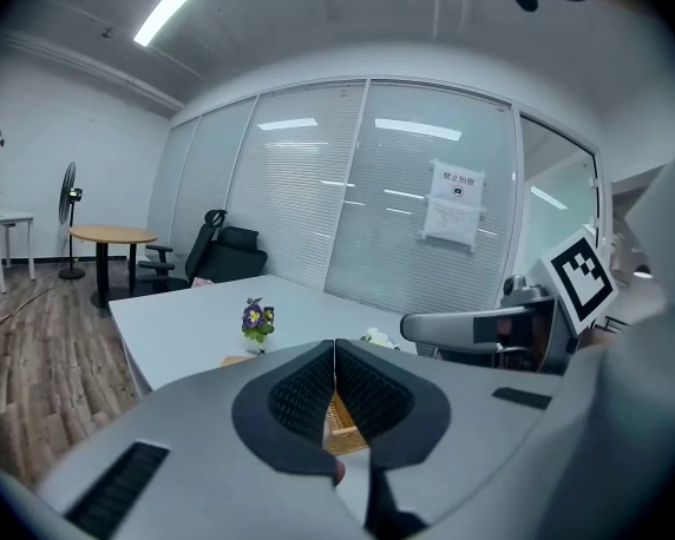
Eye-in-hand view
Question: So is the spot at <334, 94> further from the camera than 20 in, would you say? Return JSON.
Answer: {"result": true}

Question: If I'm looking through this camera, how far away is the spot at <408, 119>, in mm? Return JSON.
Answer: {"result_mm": 930}

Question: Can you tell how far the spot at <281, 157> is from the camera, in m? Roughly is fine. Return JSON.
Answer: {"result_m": 1.21}

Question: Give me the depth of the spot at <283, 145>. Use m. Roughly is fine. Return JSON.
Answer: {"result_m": 1.20}

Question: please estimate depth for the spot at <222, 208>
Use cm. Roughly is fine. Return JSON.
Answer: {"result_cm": 143}

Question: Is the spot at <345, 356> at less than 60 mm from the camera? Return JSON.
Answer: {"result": false}

